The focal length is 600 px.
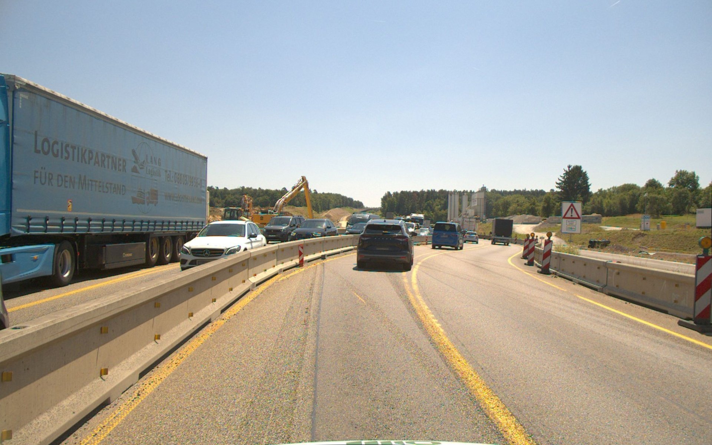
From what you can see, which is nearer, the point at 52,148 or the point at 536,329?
the point at 536,329

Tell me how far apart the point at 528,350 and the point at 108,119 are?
12405mm

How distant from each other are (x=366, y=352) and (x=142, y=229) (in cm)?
1274

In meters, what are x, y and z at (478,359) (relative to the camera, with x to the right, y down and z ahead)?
(1.32, 1.51, 6.78)

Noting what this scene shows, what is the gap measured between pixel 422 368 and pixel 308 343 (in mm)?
1730

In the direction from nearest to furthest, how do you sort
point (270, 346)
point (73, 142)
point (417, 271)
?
point (270, 346), point (73, 142), point (417, 271)

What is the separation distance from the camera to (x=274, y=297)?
11.8 m

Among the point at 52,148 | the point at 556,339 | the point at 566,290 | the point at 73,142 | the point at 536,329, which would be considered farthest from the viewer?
the point at 566,290

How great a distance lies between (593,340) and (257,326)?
4.69m

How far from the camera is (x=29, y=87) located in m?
11.7

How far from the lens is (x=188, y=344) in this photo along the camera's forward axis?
738cm

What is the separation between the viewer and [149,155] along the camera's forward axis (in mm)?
18201

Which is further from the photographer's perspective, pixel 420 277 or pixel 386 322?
pixel 420 277

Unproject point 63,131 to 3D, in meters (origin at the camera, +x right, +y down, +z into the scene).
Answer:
(-6.54, -1.83, 13.13)

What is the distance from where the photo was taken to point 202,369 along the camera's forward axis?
6.15 meters

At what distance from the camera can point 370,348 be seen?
23.3ft

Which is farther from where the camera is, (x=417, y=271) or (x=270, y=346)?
(x=417, y=271)

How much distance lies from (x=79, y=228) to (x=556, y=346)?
36.3ft

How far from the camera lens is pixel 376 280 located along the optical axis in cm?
1590

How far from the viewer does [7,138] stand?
10968 mm

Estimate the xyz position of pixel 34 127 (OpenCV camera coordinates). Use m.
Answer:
(-6.56, -1.76, 12.01)

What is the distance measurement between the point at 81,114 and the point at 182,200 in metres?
7.72

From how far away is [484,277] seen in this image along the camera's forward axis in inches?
711
